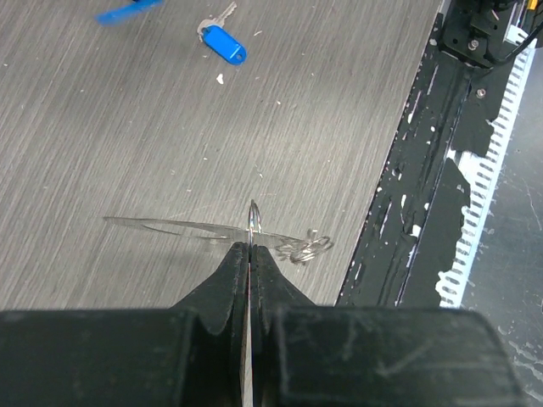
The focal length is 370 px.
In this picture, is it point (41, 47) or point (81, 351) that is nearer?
point (81, 351)

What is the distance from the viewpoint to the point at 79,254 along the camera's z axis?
1.046ft

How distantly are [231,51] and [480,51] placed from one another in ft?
0.920

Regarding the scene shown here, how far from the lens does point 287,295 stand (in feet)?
0.296

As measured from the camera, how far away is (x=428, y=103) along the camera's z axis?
411 mm

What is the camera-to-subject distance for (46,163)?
1.055 ft

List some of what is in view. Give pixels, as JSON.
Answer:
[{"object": "thin keyring", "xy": [254, 219]}]

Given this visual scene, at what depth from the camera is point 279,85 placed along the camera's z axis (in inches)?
14.85

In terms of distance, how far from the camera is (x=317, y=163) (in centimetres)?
37.6

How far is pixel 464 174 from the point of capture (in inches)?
16.07

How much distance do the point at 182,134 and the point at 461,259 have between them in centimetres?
31.6

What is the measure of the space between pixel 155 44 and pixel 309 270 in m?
0.269

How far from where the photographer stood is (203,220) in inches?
13.60

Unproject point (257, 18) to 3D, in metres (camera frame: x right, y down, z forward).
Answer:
(-0.015, -0.193, 0.381)

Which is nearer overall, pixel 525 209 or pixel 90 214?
pixel 90 214

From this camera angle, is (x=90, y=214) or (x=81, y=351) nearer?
(x=81, y=351)

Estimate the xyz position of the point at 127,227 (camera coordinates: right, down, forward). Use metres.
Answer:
(-0.132, 0.022, 0.330)

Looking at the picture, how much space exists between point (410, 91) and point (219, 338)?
1.385 feet
